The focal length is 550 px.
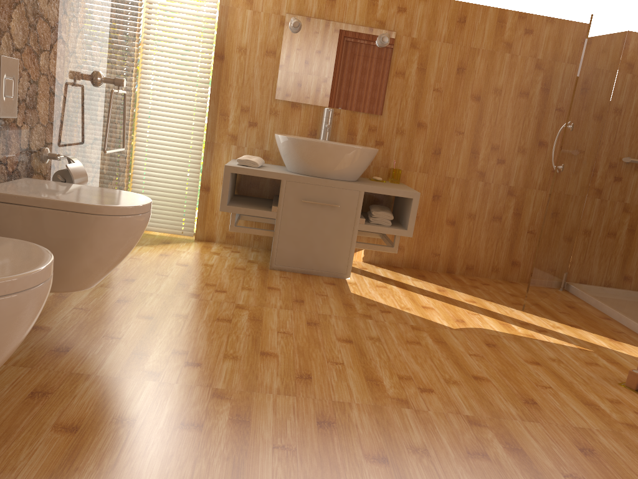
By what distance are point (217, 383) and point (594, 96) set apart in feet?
9.02

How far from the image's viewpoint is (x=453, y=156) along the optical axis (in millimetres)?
3676

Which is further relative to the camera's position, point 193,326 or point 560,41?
point 560,41

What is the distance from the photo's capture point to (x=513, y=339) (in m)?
2.67

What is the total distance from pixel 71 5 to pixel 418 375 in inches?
81.4

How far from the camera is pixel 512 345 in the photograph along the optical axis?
2.59 meters

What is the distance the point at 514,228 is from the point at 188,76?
242 cm

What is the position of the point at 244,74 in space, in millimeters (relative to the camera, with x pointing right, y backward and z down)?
(-470, -3490, -1041)

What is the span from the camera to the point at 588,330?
3.00 metres

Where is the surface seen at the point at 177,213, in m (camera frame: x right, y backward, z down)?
(-0.94, -3.66, -0.17)

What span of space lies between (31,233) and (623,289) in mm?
3782

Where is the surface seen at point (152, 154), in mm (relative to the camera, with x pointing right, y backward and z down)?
(-1075, -3577, -551)

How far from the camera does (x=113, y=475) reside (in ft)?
4.26

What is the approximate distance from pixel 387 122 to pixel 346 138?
0.29 meters

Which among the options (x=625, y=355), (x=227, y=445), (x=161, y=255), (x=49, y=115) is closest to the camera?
(x=227, y=445)

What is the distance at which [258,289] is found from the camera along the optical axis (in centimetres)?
285

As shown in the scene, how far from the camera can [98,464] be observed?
4.35ft

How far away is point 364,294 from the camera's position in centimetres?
305

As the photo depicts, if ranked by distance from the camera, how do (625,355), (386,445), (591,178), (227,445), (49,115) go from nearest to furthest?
(227,445)
(386,445)
(49,115)
(625,355)
(591,178)

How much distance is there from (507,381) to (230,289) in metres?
1.37

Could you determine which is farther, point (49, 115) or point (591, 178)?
point (591, 178)

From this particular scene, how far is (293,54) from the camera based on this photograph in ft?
11.4

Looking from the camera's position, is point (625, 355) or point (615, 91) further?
point (615, 91)
